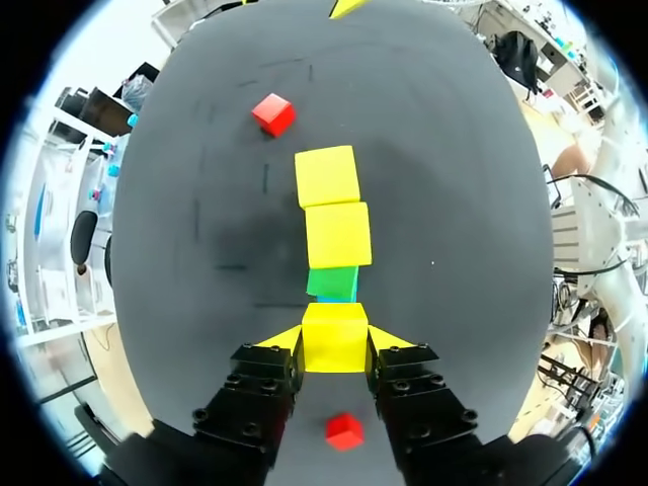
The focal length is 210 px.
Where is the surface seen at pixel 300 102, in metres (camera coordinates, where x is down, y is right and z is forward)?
(-0.163, -0.038, 0.198)

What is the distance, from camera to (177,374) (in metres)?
0.191

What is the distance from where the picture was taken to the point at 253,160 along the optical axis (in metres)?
0.197

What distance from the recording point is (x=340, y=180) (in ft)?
0.337

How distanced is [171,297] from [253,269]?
122mm

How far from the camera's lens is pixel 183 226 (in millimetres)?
197

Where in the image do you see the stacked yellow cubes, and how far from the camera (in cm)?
[339,234], 10.2 cm

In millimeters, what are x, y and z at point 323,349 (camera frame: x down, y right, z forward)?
(49, -5, 93)

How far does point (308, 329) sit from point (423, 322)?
0.458 feet

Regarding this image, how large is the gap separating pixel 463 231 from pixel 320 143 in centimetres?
16.9

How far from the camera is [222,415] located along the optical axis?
45 mm

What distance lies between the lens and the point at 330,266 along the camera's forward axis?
10.3 centimetres

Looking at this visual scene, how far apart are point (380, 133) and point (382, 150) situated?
0.070ft

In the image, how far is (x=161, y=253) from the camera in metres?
0.197

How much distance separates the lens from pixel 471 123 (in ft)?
0.627

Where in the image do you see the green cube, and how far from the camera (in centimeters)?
(333, 284), 13.1 centimeters
